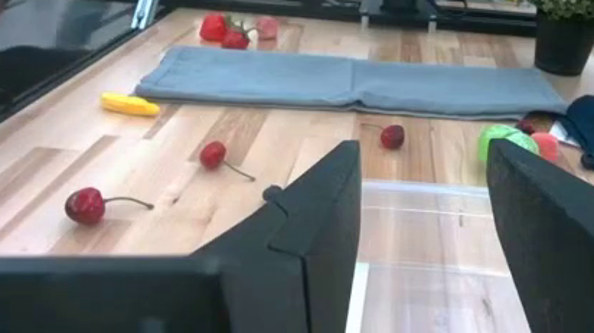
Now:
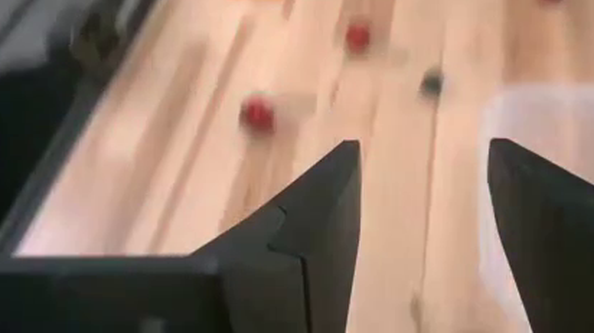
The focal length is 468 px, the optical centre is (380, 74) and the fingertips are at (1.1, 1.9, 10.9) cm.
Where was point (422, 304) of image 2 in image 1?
out of view
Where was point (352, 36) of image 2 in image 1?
[207, 156]
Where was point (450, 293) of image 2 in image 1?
out of view
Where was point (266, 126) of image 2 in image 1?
[94, 213]
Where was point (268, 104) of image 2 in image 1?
[105, 198]
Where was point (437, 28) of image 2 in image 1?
[289, 158]
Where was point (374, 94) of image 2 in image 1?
[216, 200]
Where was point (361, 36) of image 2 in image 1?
[215, 156]
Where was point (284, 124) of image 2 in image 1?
[115, 217]
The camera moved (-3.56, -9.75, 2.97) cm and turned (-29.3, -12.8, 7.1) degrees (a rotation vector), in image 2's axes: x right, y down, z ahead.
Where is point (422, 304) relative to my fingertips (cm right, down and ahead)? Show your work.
In image 1: out of view, so can't triangulate
Depth by eye ≈ 25.3 cm
Right of the camera = (x - centre x) × depth / focal length = (422 - 380) × 25.3 / 468 = 2.3 cm
Down from the camera = (y - centre y) × depth / focal length = (304 - 74) × 25.3 / 468 = 12.4 cm
Offset = (right, down, depth) - fingertips = (2.3, 12.4, 25.3) - (1.1, 1.9, 10.9) = (1.2, 10.5, 14.4) cm
Between the fingers? no
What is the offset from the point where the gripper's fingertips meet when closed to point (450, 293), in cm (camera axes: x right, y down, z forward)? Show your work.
In image 1: out of view, so can't triangulate
Depth by eye ≈ 25.4 cm
Right of the camera ≈ 3.9 cm
Down from the camera ≈ 12.0 cm
Offset = (right, down, depth) - fingertips = (3.9, 12.0, 25.4) - (1.1, 1.9, 10.9) = (2.8, 10.1, 14.5) cm
Between the fingers? no
